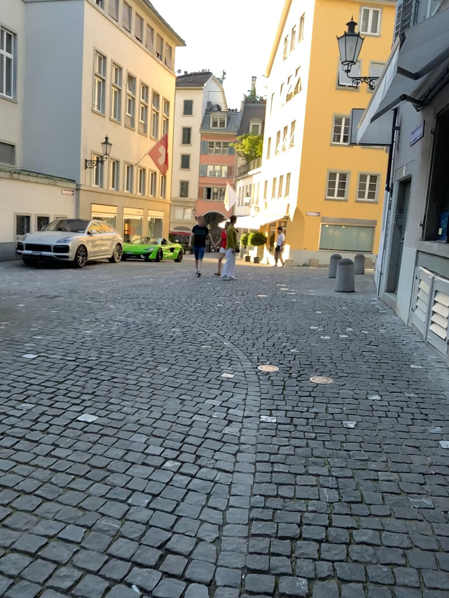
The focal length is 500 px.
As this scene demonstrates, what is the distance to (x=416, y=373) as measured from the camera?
169 inches

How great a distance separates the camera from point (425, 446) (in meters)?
2.89

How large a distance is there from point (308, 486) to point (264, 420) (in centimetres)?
83

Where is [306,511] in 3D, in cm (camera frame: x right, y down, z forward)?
(37, 98, 224)

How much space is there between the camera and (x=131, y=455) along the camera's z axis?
105 inches

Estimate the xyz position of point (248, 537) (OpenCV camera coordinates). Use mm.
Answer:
(99, 1003, 2043)

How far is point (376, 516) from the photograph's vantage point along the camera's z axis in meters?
2.20

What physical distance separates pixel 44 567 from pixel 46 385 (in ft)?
6.34

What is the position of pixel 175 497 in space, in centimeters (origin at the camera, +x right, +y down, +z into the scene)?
(-22, 95, 230)

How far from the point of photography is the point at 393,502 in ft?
7.59

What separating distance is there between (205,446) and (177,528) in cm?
78

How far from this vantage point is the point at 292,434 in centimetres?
306

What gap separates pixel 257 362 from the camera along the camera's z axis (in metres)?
4.61

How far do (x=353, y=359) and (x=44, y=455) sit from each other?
3040mm

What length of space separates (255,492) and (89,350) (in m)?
2.66

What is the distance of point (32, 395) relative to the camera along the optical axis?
11.1ft

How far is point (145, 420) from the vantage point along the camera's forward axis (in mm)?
3129
